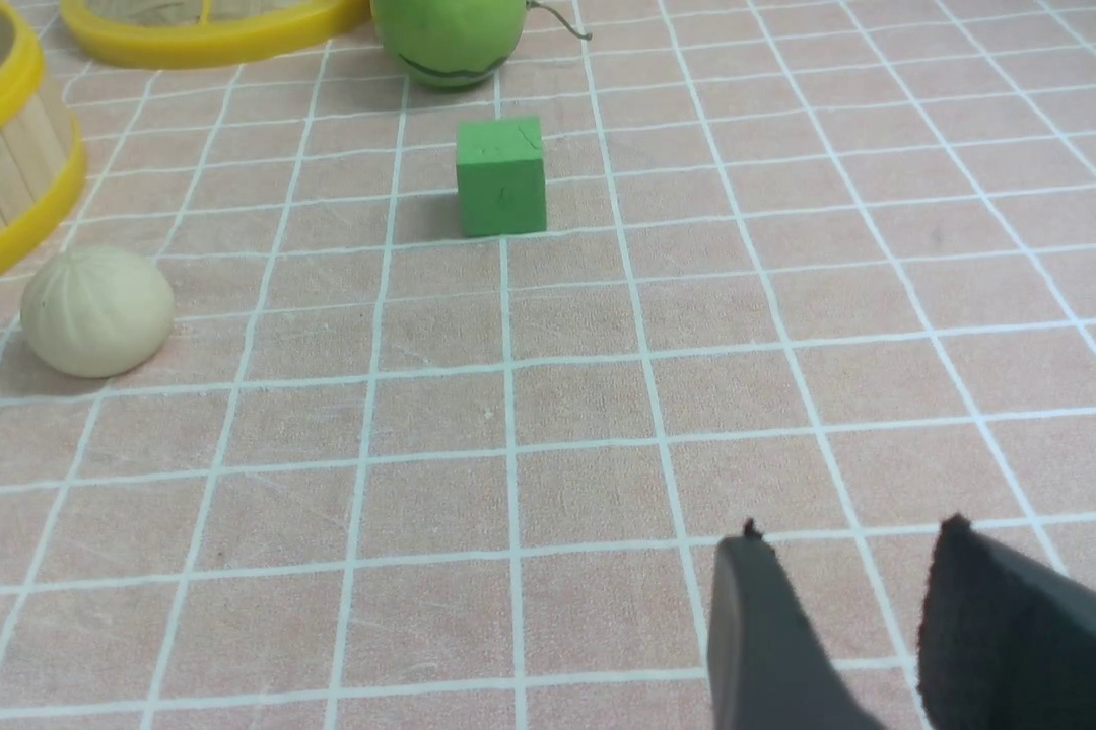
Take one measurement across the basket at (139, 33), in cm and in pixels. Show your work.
Actual size ≈ 15.9 cm
Edge pixels: (71, 34), (338, 34)
Size in the image = 338 − 71 = 267 px
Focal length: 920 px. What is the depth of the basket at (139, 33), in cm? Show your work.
Depth = focal length × actual size ÷ size in the image = 920 × 15.9 ÷ 267 = 54.8 cm
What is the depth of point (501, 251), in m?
0.372
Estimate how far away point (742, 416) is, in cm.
29.6
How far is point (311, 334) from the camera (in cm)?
34.7
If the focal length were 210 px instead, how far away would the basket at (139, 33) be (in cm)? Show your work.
Depth = focal length × actual size ÷ size in the image = 210 × 15.9 ÷ 267 = 12.5 cm
